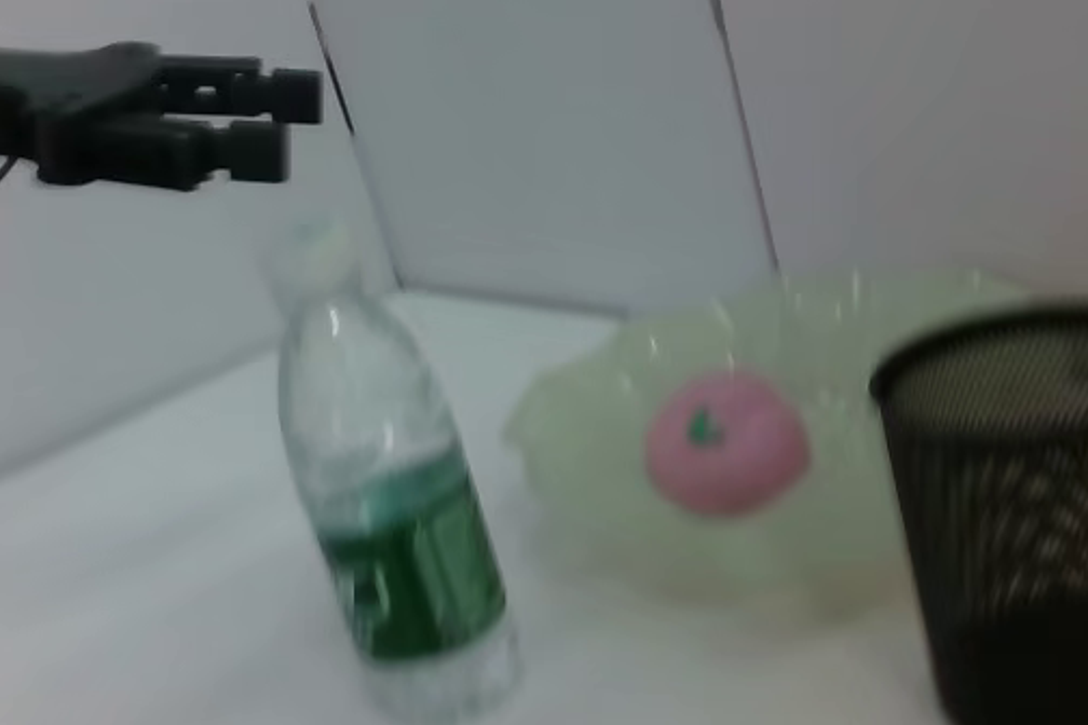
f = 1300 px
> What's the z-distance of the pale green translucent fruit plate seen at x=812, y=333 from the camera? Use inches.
Around 24.0 inches.
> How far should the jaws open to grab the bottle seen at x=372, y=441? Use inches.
Around 2.2 inches.
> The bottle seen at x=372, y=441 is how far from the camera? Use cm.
Around 43.0 centimeters.
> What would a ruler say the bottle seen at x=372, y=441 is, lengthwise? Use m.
Around 0.186 meters.
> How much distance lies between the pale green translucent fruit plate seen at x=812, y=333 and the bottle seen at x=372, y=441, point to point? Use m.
Around 0.266 meters.
